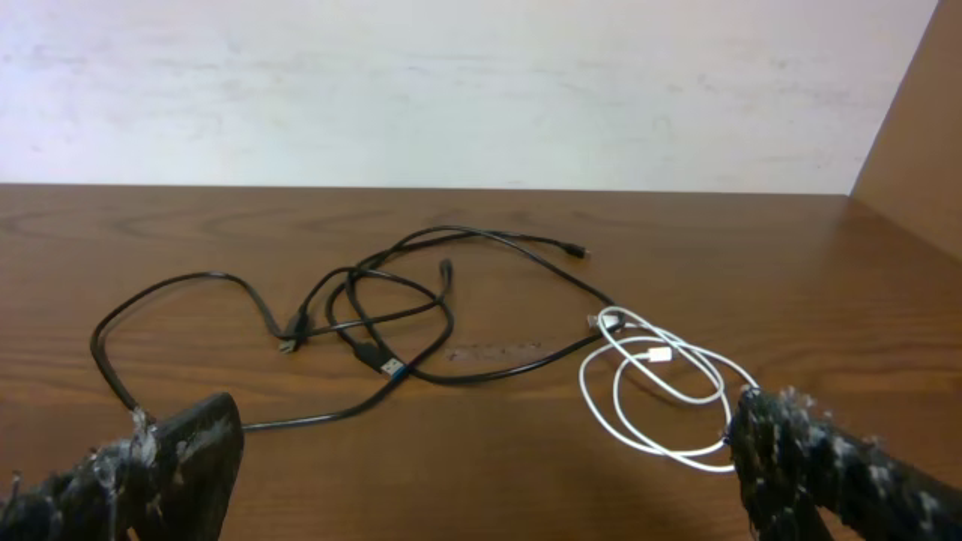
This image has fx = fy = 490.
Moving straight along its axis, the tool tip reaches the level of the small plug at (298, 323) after 0.248 metres.
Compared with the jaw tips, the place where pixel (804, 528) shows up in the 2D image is lower.
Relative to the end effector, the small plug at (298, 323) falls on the left.
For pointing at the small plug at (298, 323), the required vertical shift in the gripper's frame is down.
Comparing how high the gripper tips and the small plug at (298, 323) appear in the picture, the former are lower.
